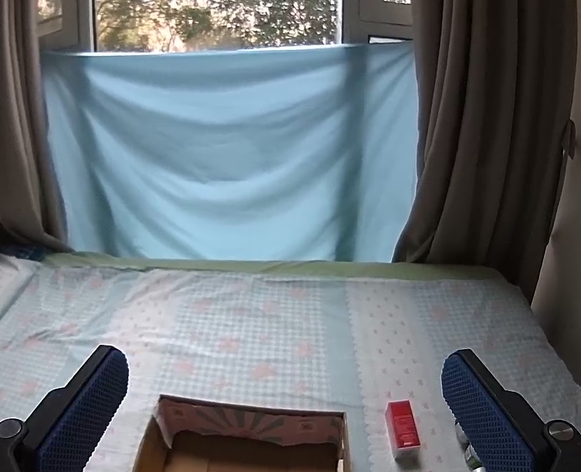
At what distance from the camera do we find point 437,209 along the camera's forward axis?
3.366 ft

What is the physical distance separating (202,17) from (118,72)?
12.97 inches

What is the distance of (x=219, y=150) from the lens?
1.18 metres

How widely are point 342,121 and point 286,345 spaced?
69.9 cm

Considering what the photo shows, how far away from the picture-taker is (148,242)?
1.34 meters

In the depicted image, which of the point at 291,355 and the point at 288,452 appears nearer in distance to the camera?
the point at 288,452

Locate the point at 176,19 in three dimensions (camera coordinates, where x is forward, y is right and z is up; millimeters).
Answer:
(1035, -366, 706)

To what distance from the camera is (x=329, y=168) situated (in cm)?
119.4

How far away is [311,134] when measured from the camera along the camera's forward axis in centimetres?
114.7

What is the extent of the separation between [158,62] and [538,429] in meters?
1.26

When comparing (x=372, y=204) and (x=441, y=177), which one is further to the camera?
(x=372, y=204)

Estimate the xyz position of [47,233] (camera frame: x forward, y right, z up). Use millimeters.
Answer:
(1113, -846, 12)

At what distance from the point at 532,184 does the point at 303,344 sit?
0.83 metres

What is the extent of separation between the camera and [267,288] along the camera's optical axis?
39.04 inches

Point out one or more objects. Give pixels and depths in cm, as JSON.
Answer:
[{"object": "blue cloth", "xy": [226, 151], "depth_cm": 117.5}, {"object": "red-and-white carton", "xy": [403, 430], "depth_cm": 57.0}]

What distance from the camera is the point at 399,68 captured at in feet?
3.45

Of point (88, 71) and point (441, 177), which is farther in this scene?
point (88, 71)

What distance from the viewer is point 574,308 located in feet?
2.80
